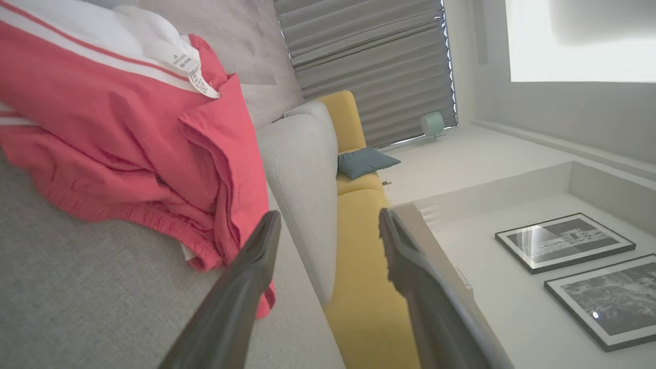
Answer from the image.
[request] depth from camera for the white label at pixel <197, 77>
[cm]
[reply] Roughly 20.4cm from the viewpoint.
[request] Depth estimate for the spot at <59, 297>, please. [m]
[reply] It's 0.129m away.
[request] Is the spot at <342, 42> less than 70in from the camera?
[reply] no
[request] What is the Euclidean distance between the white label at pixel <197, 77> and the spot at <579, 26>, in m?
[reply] Approximately 2.845m.
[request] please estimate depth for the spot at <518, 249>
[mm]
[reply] Depth: 1583mm.
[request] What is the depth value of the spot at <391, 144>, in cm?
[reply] 382.8cm or so.
